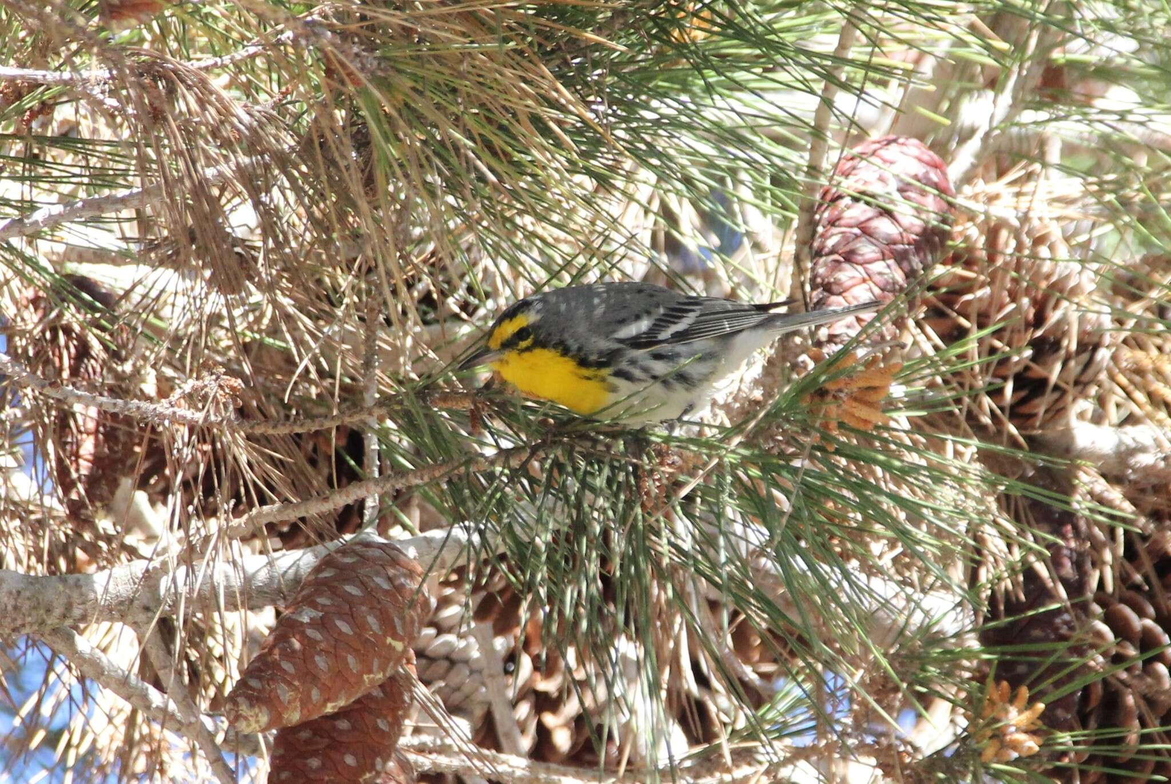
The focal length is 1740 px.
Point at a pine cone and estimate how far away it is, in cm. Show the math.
Location: (1046, 621)
Opposite edges: (1048, 473), (1055, 759)
Span in pixels = √((1055 - 1048)² + (759 - 473)²) = 286 px
Real span ≈ 8.4 cm
Distance = focal length · real span / span in pixels = 1740 · 8.4 / 286 = 51.1 cm
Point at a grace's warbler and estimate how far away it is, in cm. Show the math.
Location: (632, 346)
Opposite edges: (460, 367), (879, 303)
Span in pixels = √((879 - 460)² + (367 - 303)²) = 424 px
Real span ≈ 12.5 cm
Distance = focal length · real span / span in pixels = 1740 · 12.5 / 424 = 51.3 cm
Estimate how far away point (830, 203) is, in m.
0.496
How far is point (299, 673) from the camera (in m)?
0.370
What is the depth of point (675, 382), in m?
0.509
